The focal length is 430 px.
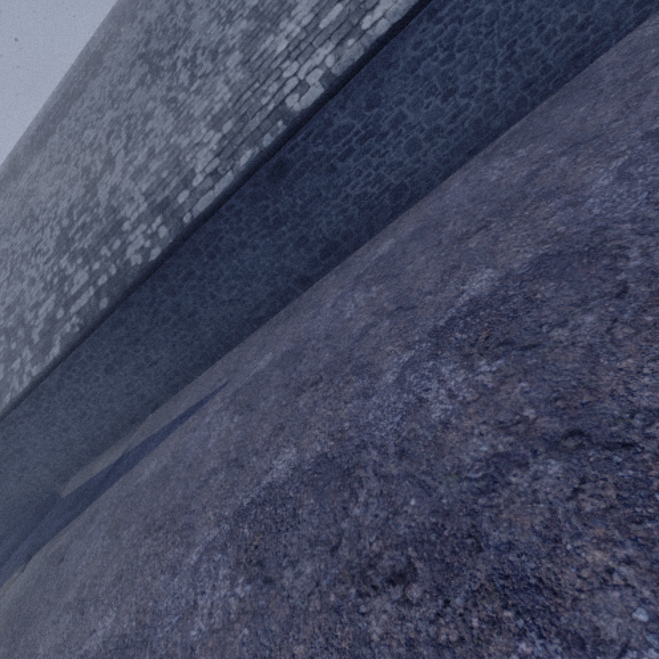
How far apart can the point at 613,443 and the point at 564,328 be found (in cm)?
123

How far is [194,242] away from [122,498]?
221 inches

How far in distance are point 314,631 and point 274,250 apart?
7.34 m

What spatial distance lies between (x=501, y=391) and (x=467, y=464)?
0.74 meters

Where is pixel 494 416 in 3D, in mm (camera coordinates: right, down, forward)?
(1397, 727, 3788)

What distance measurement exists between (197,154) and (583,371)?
869 cm

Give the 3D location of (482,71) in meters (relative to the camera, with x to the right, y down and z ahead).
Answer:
(2.80, -4.76, 7.72)

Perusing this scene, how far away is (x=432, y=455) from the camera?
3.96 m

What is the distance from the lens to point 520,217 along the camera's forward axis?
18.8ft

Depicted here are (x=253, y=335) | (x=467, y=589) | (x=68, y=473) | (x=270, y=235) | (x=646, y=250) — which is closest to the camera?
(x=467, y=589)

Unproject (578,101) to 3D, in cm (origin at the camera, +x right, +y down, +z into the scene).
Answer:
(402, -371, 696)

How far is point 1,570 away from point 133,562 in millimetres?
8108

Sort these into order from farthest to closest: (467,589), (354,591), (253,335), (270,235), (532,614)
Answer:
(253,335)
(270,235)
(354,591)
(467,589)
(532,614)

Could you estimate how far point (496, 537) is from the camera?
309cm

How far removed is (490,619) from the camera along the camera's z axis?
2771mm

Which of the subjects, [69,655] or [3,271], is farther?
[3,271]

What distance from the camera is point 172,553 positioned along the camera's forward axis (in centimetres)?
585

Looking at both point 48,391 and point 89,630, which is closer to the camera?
point 89,630

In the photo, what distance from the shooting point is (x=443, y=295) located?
5691 mm

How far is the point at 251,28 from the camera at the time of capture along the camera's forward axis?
350 inches

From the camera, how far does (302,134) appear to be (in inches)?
324

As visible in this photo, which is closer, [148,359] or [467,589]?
[467,589]

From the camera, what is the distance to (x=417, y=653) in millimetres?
2917
